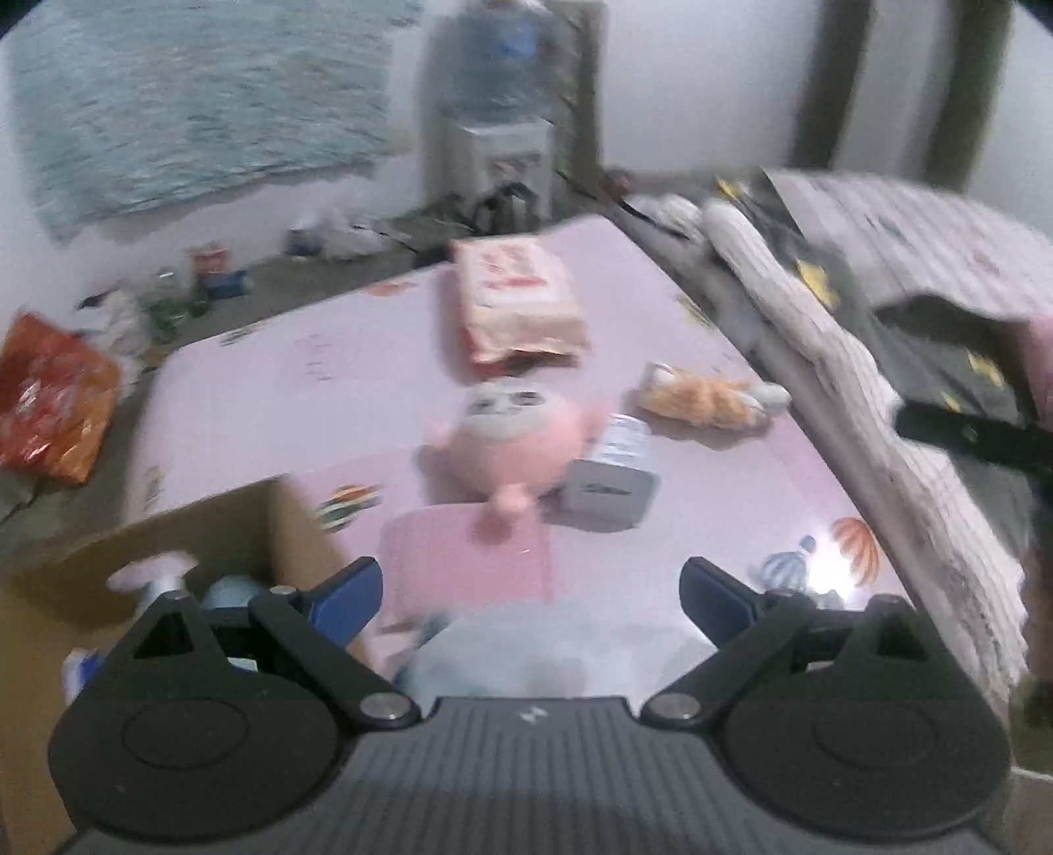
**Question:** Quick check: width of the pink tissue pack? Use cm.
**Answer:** I'd say 10.7cm.

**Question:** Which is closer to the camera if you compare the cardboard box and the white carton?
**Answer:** The cardboard box is closer.

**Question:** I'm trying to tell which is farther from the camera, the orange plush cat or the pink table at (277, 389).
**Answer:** The pink table is deeper.

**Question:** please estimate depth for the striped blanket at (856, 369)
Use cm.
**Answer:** Approximately 37.9cm.

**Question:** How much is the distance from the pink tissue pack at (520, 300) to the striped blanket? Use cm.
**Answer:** Estimated: 31.8cm.

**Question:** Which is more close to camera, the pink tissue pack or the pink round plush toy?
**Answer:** The pink round plush toy.

